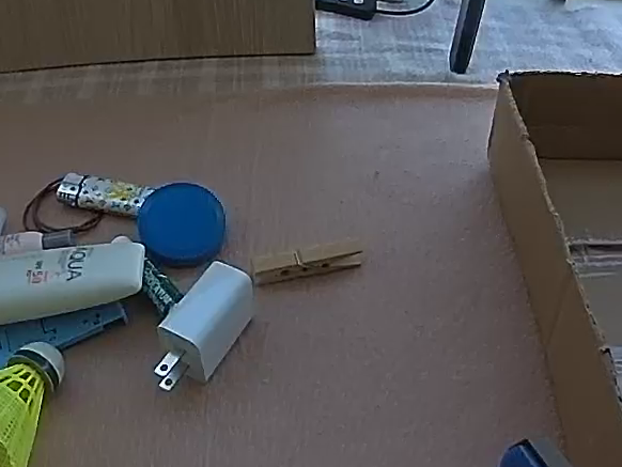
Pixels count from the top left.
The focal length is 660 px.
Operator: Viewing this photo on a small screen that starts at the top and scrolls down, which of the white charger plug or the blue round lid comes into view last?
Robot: the white charger plug
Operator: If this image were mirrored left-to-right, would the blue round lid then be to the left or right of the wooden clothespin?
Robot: right
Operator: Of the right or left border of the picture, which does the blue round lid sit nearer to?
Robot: left
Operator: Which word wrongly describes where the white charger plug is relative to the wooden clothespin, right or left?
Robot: right
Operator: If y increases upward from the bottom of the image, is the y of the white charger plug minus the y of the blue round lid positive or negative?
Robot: negative
